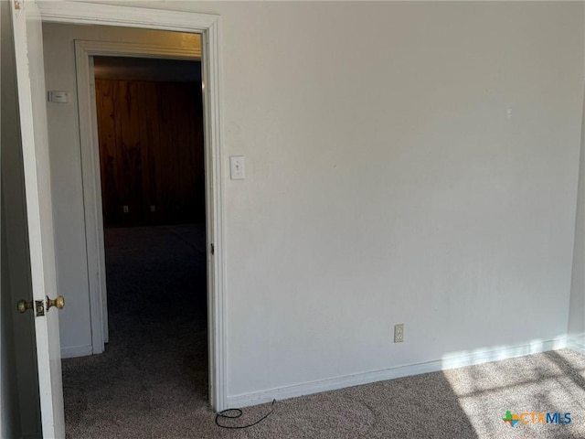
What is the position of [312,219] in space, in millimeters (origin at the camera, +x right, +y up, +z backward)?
(105, 2, -2582)

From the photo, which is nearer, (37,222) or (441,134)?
(37,222)

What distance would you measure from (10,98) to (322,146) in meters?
1.42

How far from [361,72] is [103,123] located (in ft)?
20.7

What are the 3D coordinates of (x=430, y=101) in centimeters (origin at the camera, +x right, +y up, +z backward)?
(78, 66, -273)

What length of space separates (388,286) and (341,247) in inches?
15.6

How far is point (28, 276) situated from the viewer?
81.1 inches

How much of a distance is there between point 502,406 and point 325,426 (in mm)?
967

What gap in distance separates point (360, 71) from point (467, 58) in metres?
0.70

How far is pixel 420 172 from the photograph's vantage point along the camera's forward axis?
9.09ft

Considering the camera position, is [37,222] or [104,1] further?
[104,1]

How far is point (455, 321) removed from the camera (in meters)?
3.02

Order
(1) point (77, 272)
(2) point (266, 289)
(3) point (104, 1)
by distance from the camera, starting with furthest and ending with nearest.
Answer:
1. (1) point (77, 272)
2. (2) point (266, 289)
3. (3) point (104, 1)

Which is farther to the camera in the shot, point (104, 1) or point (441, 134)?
point (441, 134)

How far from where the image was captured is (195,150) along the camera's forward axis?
8477mm

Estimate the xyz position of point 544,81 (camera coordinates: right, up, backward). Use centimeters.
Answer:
(156, 85, -301)

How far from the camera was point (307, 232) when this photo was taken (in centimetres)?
259

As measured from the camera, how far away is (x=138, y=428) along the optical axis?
237cm

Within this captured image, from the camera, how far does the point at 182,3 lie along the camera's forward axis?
2229 millimetres

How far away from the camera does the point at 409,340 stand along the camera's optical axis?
290 cm

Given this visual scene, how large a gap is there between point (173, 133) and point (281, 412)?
6564mm

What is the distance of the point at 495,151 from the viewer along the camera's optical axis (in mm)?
2949

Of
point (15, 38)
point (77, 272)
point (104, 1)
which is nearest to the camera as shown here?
point (15, 38)
